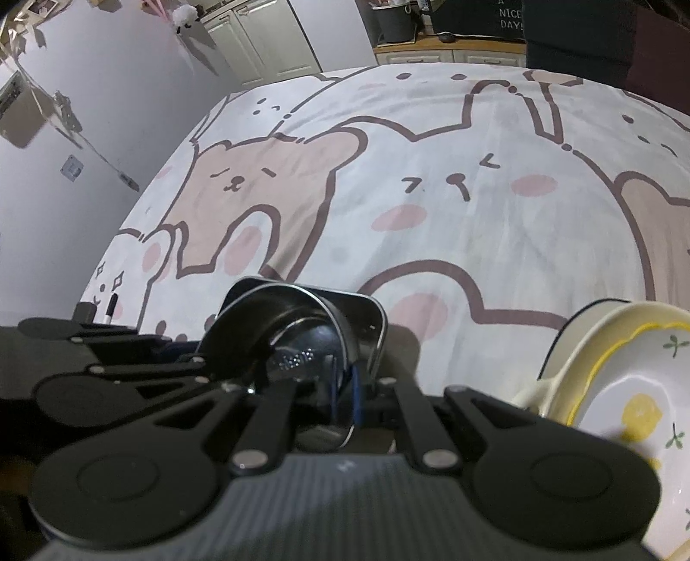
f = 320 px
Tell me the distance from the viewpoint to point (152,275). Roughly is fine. 38 centimetres.
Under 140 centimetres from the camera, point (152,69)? Yes.
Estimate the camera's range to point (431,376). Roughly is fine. 22 centimetres.
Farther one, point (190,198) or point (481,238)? Point (190,198).
